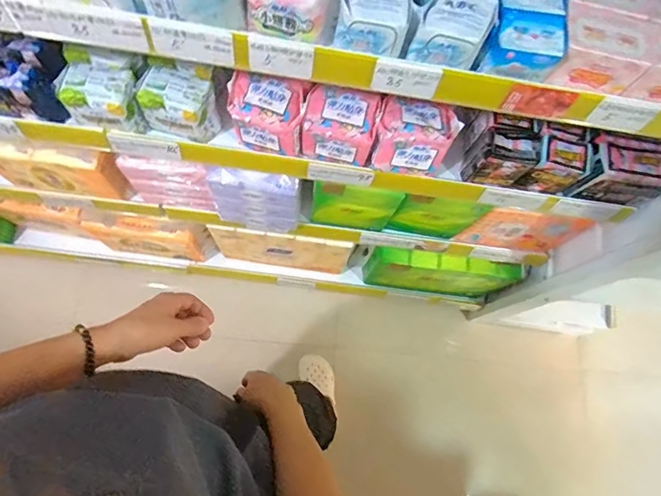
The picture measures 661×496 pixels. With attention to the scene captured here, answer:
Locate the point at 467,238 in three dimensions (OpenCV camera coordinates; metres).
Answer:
(0.306, -0.022, 0.964)

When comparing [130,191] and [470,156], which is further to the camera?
[130,191]

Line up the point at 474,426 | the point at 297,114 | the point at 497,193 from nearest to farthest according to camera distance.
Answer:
the point at 297,114 < the point at 497,193 < the point at 474,426

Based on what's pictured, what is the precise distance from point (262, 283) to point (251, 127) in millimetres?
706

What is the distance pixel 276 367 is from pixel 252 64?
41.54 inches

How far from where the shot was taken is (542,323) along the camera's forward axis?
51.82 inches

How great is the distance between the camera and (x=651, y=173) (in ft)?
2.142

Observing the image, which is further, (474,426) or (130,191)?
(474,426)

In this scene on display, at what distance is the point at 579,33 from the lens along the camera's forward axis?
1.487ft

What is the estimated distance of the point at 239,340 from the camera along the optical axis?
4.322 ft

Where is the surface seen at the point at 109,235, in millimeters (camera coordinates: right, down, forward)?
(-570, -32, 1116)

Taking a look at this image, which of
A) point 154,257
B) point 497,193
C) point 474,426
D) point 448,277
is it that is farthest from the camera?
point 474,426

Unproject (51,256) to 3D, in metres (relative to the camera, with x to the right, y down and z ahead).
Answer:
(-0.828, 0.024, 1.279)

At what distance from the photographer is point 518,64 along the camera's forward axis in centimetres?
45.1

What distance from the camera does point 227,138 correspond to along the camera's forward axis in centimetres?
72.5

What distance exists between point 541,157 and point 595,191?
0.137m

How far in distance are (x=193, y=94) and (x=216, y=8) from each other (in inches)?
8.83

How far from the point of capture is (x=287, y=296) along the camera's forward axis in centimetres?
130.6

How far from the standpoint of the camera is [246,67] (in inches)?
19.03

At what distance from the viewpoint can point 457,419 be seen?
1.374 meters

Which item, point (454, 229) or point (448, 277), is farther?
point (448, 277)

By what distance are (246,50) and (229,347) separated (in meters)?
1.014

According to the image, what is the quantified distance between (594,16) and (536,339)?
42.73 inches
